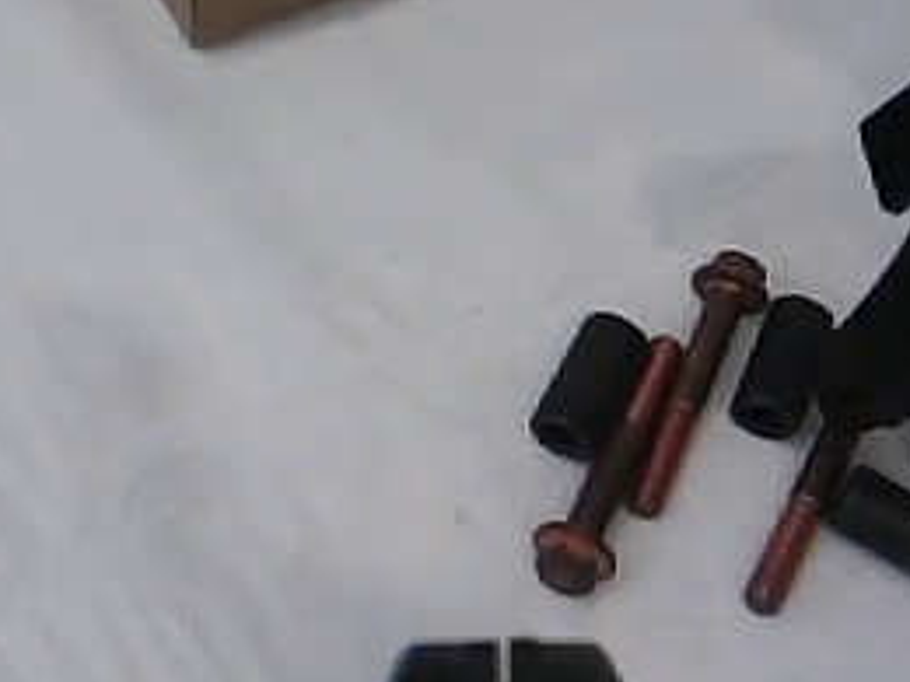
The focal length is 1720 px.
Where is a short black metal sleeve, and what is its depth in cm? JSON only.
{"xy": [579, 410], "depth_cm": 41.1}
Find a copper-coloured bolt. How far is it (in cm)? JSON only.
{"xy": [827, 463], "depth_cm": 42.1}
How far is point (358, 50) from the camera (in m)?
0.471
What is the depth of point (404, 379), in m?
0.426
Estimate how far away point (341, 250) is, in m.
0.441
